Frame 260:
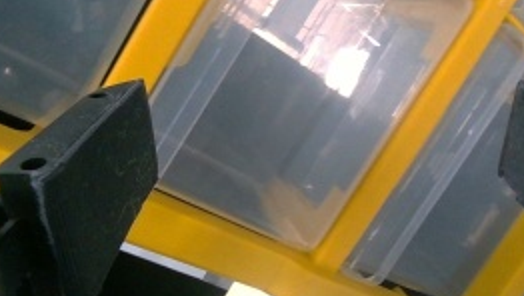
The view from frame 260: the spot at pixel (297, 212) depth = 0.16 metres
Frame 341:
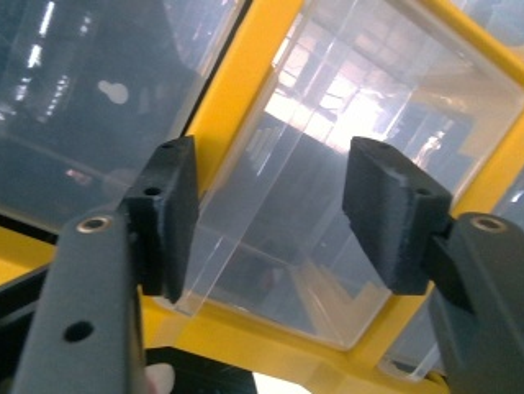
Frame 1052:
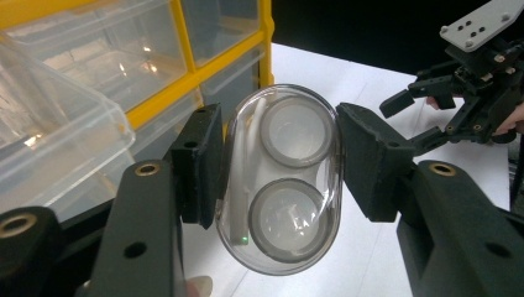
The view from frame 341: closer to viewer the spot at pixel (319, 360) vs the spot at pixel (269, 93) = The spot at pixel (269, 93)
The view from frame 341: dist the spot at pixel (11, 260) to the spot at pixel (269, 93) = 0.09 metres
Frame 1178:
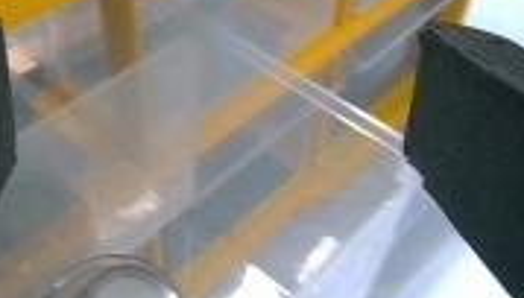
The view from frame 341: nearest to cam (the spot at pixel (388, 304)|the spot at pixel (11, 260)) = The spot at pixel (11, 260)
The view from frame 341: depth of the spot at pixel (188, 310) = 0.11 metres
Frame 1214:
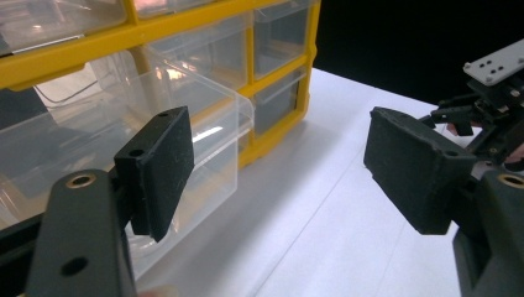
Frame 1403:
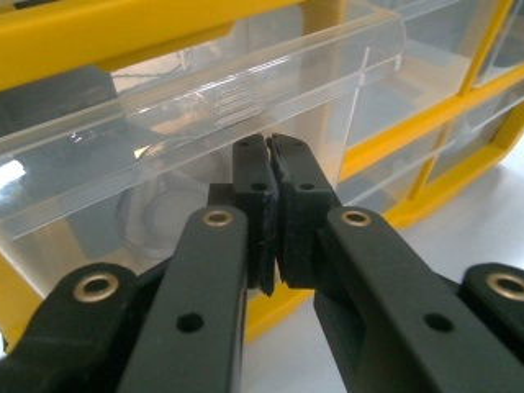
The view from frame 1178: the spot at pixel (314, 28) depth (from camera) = 0.29 metres
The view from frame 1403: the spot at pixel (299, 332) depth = 0.24 metres
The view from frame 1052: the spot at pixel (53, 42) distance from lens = 0.15 metres
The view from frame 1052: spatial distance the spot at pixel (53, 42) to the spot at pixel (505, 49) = 0.35 metres
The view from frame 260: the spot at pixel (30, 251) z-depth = 0.07 metres
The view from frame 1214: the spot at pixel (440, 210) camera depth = 0.08 metres
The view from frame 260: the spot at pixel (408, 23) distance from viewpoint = 0.15 metres
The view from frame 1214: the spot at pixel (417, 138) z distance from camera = 0.09 metres
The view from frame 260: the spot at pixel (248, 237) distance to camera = 0.15 metres
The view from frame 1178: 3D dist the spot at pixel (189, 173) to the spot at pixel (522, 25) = 0.38 metres
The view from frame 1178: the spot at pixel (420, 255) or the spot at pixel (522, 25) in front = The spot at pixel (420, 255)
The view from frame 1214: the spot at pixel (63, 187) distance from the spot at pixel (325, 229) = 0.28 metres
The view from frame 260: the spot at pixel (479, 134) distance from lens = 0.16 metres
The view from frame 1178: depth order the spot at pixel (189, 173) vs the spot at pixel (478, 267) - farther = The spot at pixel (478, 267)
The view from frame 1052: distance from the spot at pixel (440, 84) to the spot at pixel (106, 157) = 0.35 metres
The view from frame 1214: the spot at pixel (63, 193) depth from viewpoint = 0.07 metres
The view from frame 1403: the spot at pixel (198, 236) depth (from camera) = 0.08 metres
